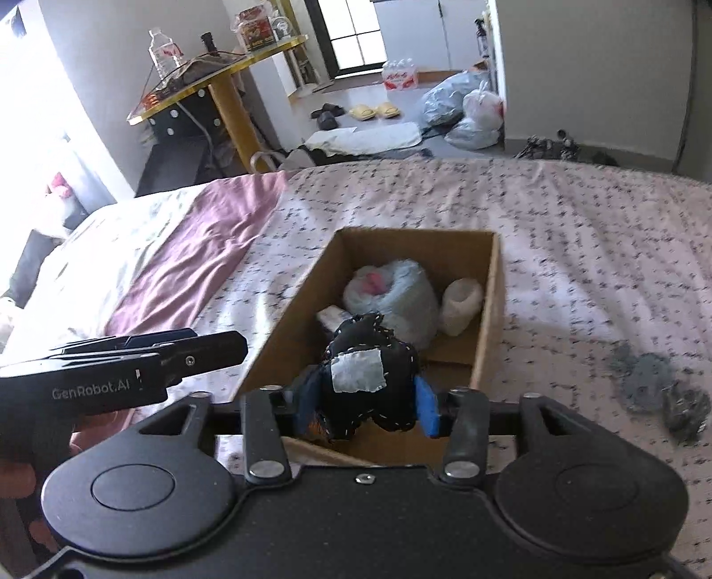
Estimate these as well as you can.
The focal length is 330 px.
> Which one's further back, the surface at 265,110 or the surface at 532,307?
When the surface at 265,110 and the surface at 532,307 are compared by camera distance, the farther is the surface at 265,110.
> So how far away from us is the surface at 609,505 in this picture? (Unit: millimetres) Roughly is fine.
The distance from the camera to the surface at 609,505 is 37 mm.
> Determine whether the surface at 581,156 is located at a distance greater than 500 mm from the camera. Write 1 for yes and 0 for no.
1
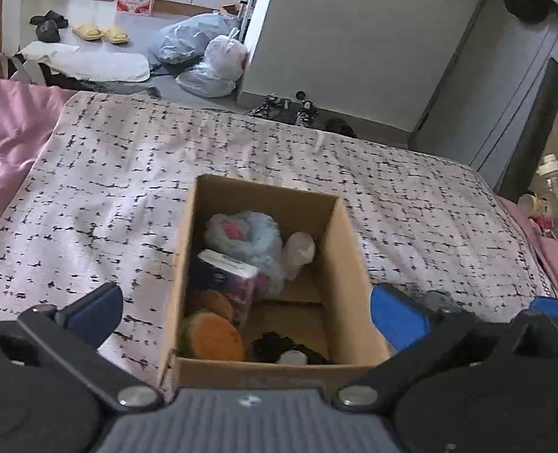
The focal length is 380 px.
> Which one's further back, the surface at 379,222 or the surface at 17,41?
When the surface at 379,222 and the surface at 17,41 are compared by camera distance, the farther is the surface at 17,41.
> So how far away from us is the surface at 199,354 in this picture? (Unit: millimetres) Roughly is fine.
The distance from the camera to the surface at 199,354 is 286 mm.
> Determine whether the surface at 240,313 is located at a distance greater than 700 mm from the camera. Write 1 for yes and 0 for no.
0
